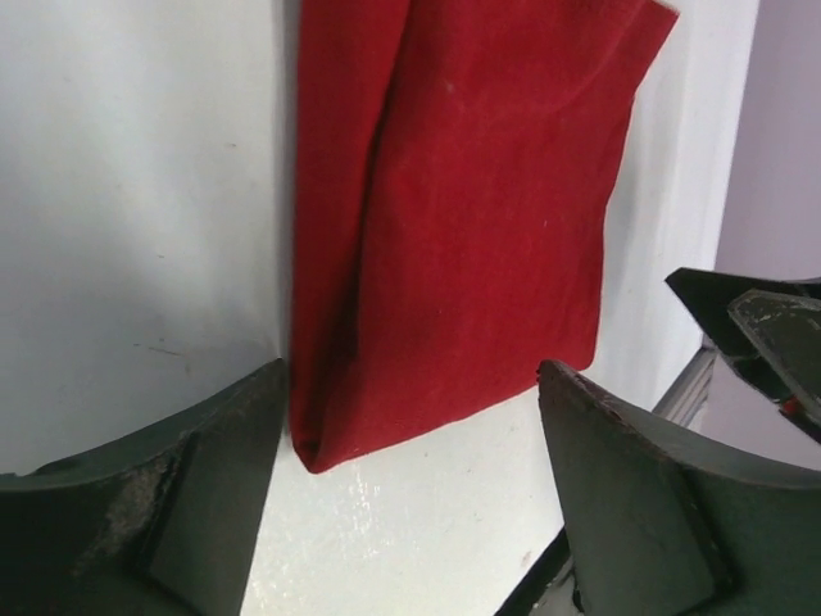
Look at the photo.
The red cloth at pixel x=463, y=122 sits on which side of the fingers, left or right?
Right
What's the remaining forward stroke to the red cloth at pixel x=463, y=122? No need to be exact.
6 centimetres
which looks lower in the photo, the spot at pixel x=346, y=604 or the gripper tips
The spot at pixel x=346, y=604
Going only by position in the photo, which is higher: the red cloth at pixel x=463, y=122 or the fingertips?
The red cloth at pixel x=463, y=122
